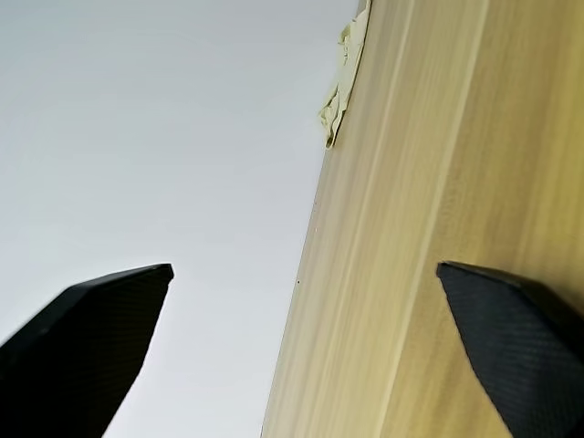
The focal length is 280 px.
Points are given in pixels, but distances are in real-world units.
the spot at column 567, row 107 ↔ the spot at column 270, row 196 distance: 54.1 cm
the spot at column 313, row 53 depth (from camera): 58.1 cm
the spot at column 552, row 151 distance from the spot at column 313, row 53: 60.8 cm
larger camera distance the spot at column 25, row 168 or the spot at column 508, row 184: The spot at column 25, row 168
the spot at column 567, row 107 distance to camera: 8.8 cm
